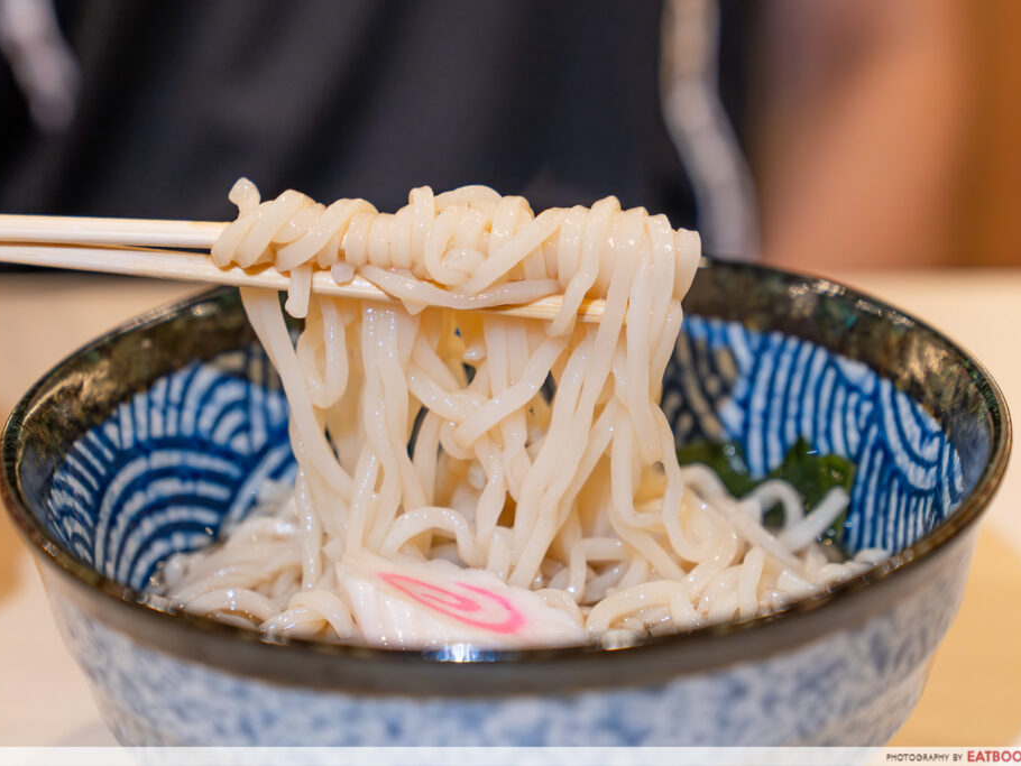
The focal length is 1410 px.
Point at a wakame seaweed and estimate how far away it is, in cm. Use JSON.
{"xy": [789, 470], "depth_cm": 30.1}
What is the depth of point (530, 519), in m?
0.262
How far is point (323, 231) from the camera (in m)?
0.246
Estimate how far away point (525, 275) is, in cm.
25.0
